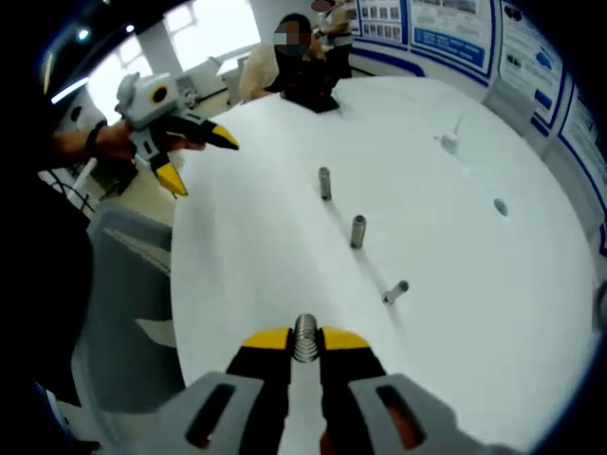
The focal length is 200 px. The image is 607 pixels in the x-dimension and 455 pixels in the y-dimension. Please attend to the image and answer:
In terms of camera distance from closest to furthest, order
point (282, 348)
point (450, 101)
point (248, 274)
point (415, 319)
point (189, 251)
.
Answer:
1. point (282, 348)
2. point (415, 319)
3. point (248, 274)
4. point (189, 251)
5. point (450, 101)

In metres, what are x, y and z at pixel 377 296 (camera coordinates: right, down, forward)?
(0.081, 0.071, 0.213)

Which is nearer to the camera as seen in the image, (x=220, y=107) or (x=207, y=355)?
(x=207, y=355)

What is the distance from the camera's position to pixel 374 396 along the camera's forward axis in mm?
44

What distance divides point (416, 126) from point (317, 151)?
0.263 m

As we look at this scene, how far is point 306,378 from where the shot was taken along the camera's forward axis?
17.7 centimetres

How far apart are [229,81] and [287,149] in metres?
2.159

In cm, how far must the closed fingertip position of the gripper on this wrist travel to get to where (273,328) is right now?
10.6

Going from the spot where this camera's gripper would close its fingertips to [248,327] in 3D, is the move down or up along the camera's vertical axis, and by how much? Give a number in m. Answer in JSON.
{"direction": "down", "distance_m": 0.050}

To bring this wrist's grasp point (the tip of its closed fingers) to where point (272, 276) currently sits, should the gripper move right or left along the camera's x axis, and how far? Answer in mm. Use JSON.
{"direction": "left", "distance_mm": 47}

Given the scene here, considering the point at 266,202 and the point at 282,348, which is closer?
the point at 282,348

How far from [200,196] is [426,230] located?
0.393m

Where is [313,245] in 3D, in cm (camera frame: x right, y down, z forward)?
(0.9, 1.3, 25.8)

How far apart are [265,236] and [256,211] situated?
0.162 feet

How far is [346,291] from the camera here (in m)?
0.222

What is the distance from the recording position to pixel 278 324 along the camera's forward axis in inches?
8.36

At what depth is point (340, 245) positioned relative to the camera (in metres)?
0.253

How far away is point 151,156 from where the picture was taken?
0.550 ft

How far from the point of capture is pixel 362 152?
0.338m

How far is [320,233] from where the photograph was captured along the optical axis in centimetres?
26.5

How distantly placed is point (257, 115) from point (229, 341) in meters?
0.557

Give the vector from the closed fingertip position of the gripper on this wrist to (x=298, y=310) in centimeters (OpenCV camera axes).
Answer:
(-1.4, 2.5, 9.3)

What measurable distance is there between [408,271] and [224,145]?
0.966 feet

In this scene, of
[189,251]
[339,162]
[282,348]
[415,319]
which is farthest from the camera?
[339,162]

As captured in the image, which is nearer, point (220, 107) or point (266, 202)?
point (266, 202)

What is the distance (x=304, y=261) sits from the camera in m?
0.249

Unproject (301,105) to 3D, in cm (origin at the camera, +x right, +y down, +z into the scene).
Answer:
(-1.6, -36.4, 47.5)
